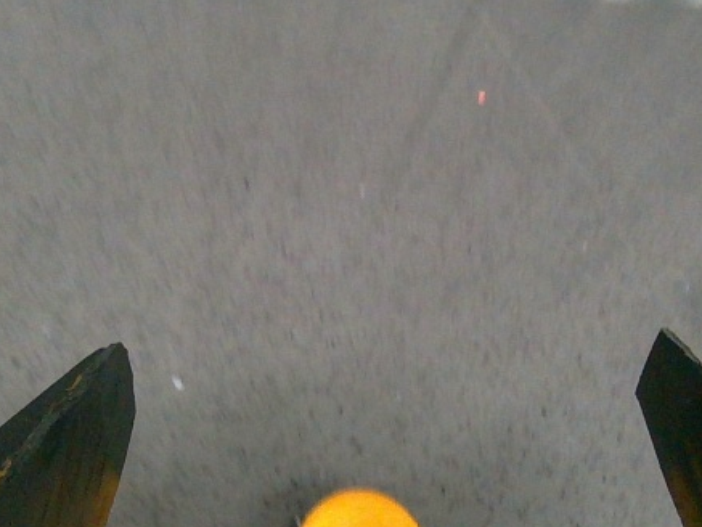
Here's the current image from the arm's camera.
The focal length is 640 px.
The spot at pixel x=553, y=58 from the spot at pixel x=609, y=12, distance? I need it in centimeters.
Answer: About 12.7 cm
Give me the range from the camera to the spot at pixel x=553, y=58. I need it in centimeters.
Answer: About 49.9 cm
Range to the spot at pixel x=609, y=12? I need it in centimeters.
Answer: About 57.6 cm
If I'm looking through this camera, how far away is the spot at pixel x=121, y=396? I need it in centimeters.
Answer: About 9.3 cm
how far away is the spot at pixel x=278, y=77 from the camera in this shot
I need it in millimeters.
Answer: About 398 mm
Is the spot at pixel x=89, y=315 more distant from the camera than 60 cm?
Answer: No
